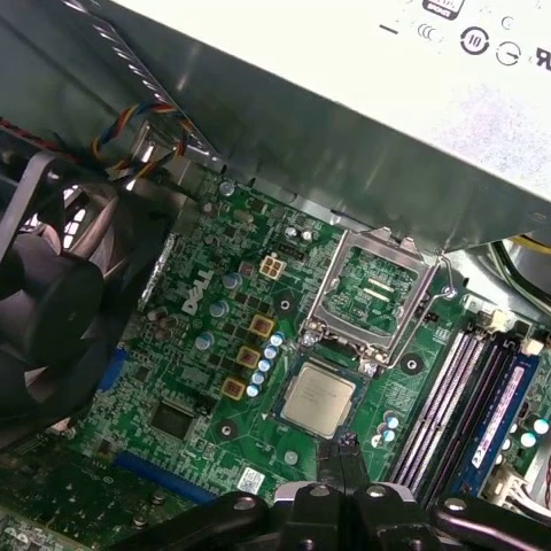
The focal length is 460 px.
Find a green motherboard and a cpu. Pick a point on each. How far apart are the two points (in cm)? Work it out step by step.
Green motherboard: pixel (204, 346), depth ~ 23.9 cm
Cpu: pixel (318, 397), depth ~ 24.0 cm
Difference across the image ~ 6.6 cm
Depth difference = 24.0 - 23.9 = 0.1 cm
Total distance = sqrt(difference across the image**2 + depth difference**2) = sqrt(6.6**2 + 0.1**2) = 6.6 cm
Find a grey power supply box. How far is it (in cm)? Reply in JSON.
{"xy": [404, 102], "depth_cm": 10.5}
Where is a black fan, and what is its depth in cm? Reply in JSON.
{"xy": [26, 309], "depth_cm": 13.5}
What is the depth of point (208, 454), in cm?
24.7
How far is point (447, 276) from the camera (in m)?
0.248
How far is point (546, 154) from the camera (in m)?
0.103
